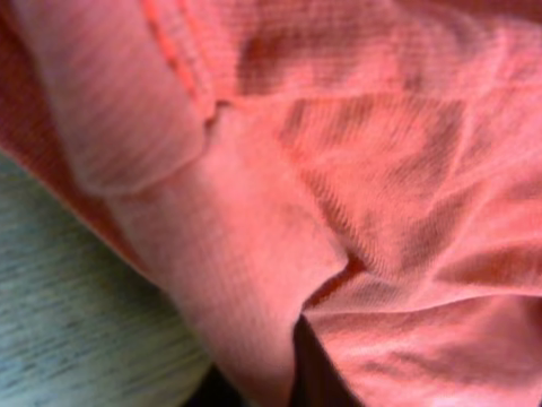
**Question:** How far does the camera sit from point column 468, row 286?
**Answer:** 12.1 centimeters.

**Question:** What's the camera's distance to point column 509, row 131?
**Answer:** 10.3 centimeters.

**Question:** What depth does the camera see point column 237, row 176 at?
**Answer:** 7.3 centimeters.

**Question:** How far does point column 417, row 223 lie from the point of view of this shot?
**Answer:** 10.4 centimeters.

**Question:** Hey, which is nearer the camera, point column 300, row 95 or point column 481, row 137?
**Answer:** Point column 300, row 95.

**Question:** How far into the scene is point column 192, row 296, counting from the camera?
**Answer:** 7.3 centimeters.

